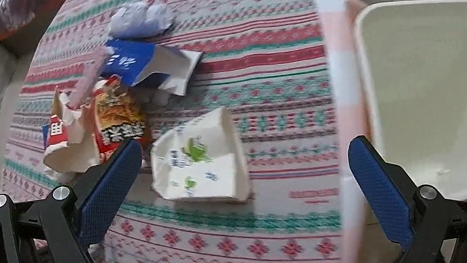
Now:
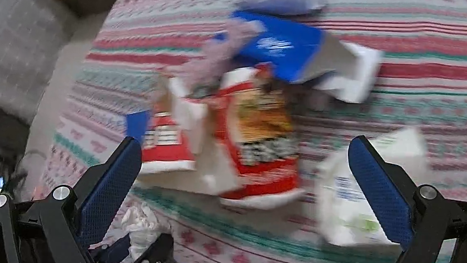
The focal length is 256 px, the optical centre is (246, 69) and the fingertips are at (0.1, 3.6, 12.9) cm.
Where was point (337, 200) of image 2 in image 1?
[171, 167]
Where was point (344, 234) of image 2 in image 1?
[173, 191]
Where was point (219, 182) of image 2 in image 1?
[96, 162]
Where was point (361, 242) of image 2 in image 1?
[183, 196]
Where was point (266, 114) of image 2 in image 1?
[113, 108]
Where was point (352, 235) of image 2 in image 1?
[179, 192]
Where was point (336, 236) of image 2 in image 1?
[166, 193]
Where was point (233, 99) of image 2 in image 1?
[95, 101]
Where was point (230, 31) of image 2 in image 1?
[96, 56]
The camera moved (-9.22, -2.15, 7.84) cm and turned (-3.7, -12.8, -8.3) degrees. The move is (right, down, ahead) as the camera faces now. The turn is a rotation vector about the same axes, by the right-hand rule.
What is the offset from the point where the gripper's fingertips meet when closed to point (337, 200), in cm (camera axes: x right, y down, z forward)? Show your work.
In image 1: (171, 167)
Lens distortion: too large to triangulate
Depth ≈ 14.6 cm
Right of the camera ≈ 6.1 cm
Down from the camera ≈ 8.7 cm
From the fingertips = (right, down, depth) - fingertips = (6.1, 8.7, 14.6) - (0.1, 3.6, 12.9) = (6.0, 5.1, 1.7) cm
If I closed now, would that point be between the fingertips? no
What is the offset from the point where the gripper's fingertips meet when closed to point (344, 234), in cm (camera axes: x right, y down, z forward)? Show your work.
In image 1: (173, 191)
Lens distortion: too large to triangulate
Depth ≈ 12.7 cm
Right of the camera ≈ 6.2 cm
Down from the camera ≈ 10.3 cm
From the fingertips = (right, down, depth) - fingertips = (6.2, 10.3, 12.7) - (0.1, 3.6, 12.9) = (6.1, 6.7, -0.2) cm
If I closed now, would that point be between the fingertips? no
